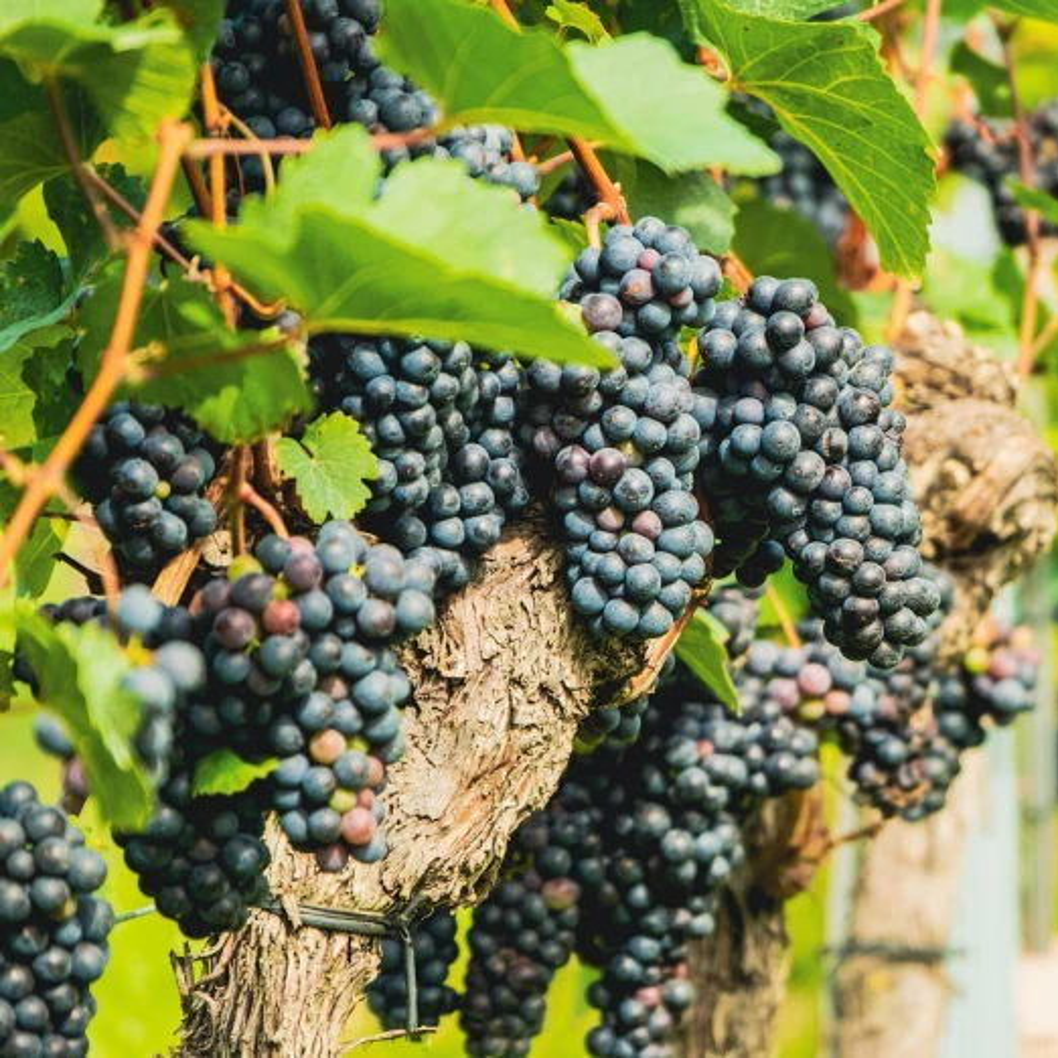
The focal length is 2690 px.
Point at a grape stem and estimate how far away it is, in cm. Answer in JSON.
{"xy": [1030, 215], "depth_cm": 148.4}
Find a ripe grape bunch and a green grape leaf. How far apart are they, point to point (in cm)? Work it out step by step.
Ripe grape bunch: pixel (629, 432), depth ≈ 98.5 cm
Green grape leaf: pixel (402, 252), depth ≈ 86.4 cm
Gap across the image ≈ 8.5 cm
Depth gap = 98.5 - 86.4 = 12.1 cm
Distance = sqrt(gap across the image^2 + depth gap^2) = sqrt(8.5^2 + 12.1^2) = 14.8 cm
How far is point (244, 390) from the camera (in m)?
0.91
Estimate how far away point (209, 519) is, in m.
0.94
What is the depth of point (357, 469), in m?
0.95
